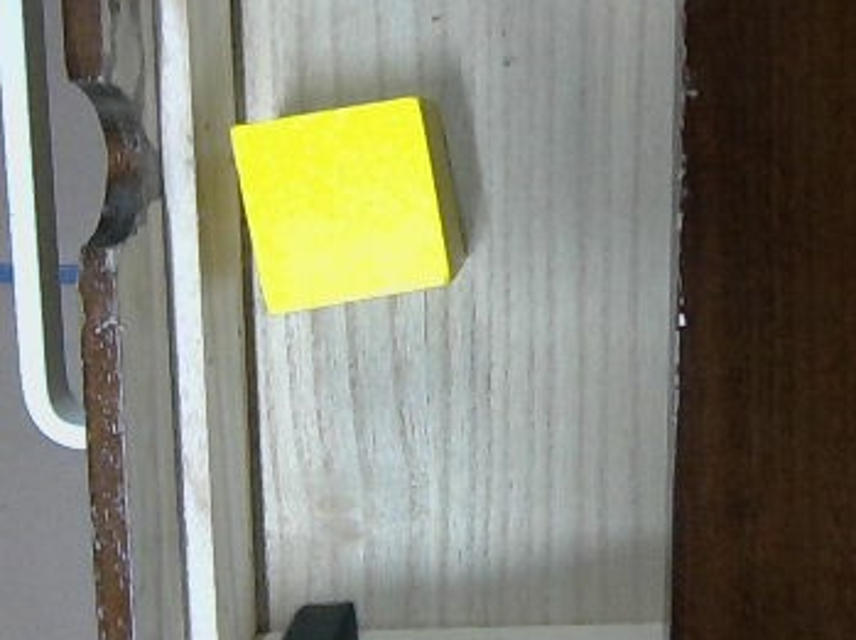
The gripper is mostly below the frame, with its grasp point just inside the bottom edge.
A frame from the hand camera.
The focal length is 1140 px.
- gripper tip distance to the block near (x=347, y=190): 6 inches.
